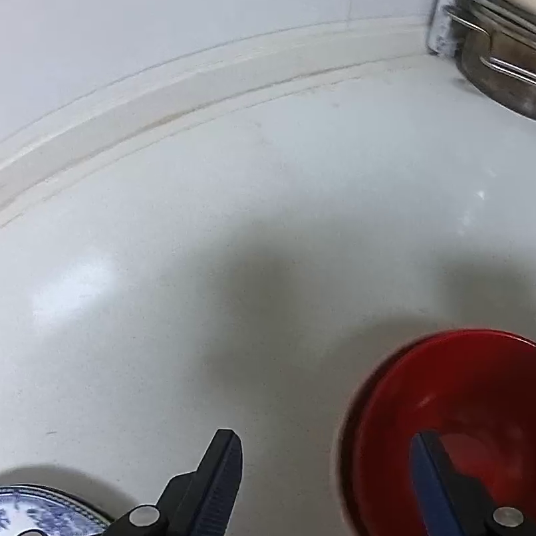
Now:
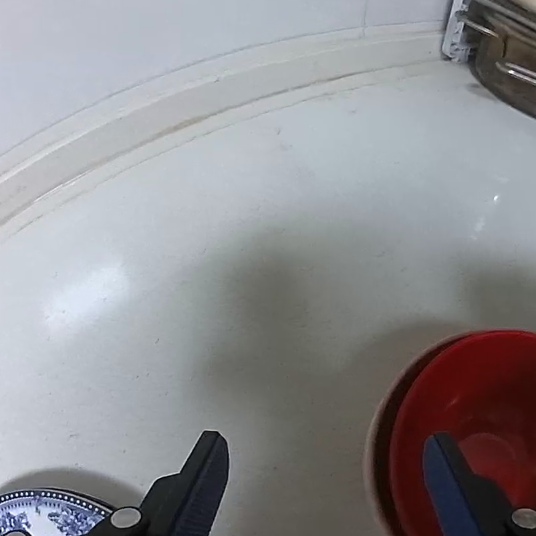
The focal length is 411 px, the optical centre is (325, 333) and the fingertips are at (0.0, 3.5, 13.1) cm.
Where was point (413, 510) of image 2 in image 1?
[380, 508]
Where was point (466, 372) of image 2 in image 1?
[439, 371]
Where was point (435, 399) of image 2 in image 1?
[406, 398]
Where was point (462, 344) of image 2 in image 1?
[434, 342]
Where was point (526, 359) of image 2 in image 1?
[499, 358]
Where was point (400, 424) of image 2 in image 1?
[366, 423]
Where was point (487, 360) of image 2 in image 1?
[463, 357]
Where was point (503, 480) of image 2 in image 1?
[485, 478]
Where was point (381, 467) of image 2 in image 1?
[346, 465]
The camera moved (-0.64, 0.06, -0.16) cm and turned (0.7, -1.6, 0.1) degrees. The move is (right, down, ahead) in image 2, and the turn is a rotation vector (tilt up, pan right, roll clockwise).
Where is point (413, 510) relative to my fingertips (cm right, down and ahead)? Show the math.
In image 1: (380, 508)
Lens distortion: too large to triangulate
Depth by eye ≈ 15.2 cm
Right of the camera ≈ 3.5 cm
Down from the camera ≈ 7.1 cm
From the fingertips = (right, down, depth) - fingertips = (3.5, 7.1, 15.2) - (0.0, 3.5, 13.1) = (3.5, 3.6, 2.1) cm
Would closing now pinch that exact spot? no
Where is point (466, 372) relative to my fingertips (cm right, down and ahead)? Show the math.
In image 1: (439, 371)
Lens distortion: too large to triangulate
Depth by eye ≈ 18.9 cm
Right of the camera ≈ 6.8 cm
Down from the camera ≈ 1.9 cm
From the fingertips = (right, down, depth) - fingertips = (6.8, 1.9, 18.9) - (0.0, 3.5, 13.1) = (6.8, -1.6, 5.8) cm
Would closing now pinch that exact spot? no
